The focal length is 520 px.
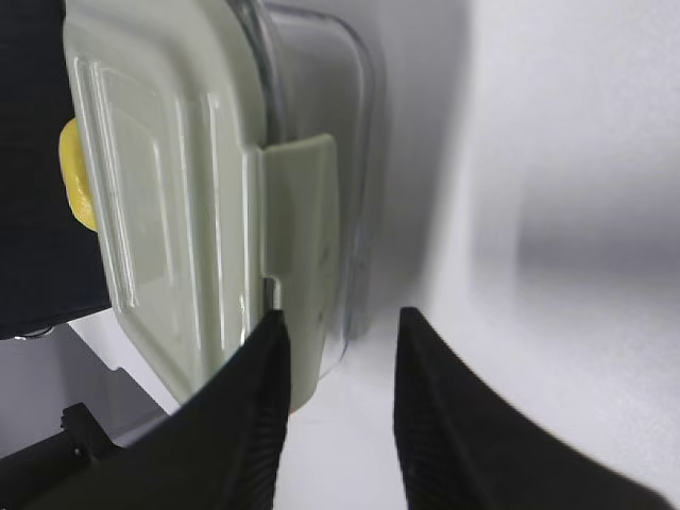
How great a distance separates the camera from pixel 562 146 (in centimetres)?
11.2

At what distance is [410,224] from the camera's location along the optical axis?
0.154 metres

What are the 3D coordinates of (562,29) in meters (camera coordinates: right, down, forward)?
(0.044, -0.041, 0.104)

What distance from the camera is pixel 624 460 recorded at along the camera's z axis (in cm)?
12.4

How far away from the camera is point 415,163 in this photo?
5.72 inches

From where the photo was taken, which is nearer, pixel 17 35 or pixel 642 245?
pixel 642 245

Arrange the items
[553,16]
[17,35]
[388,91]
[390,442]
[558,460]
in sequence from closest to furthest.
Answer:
[558,460], [553,16], [388,91], [390,442], [17,35]

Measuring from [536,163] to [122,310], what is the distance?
0.175 meters

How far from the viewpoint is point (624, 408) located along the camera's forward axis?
0.394ft

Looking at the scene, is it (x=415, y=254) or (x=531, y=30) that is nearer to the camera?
(x=531, y=30)

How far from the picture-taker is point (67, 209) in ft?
1.141

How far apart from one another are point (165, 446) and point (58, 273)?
332 mm

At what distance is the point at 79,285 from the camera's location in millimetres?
366

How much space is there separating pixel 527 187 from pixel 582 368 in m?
0.045

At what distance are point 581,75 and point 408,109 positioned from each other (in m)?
0.047

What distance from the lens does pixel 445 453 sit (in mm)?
70

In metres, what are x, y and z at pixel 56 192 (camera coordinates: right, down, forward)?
(-0.185, -0.028, 0.341)

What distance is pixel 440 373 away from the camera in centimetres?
8.8

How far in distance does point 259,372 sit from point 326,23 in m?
0.111

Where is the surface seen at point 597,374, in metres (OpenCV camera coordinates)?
(0.059, 0.032, 0.122)

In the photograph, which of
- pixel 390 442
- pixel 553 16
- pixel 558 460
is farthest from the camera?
pixel 390 442

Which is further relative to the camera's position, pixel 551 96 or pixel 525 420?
pixel 551 96
